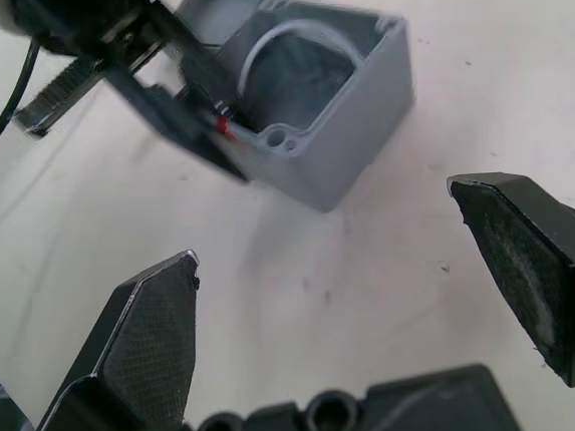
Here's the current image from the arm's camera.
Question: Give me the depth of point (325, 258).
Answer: 15.3cm.

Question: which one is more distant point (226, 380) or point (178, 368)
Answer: Point (226, 380).

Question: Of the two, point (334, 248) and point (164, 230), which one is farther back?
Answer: Point (164, 230).

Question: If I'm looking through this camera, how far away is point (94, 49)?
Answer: 13.6cm.

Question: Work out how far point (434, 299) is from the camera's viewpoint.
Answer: 13.5cm.

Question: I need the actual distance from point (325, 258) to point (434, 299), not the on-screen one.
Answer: 4.2cm.

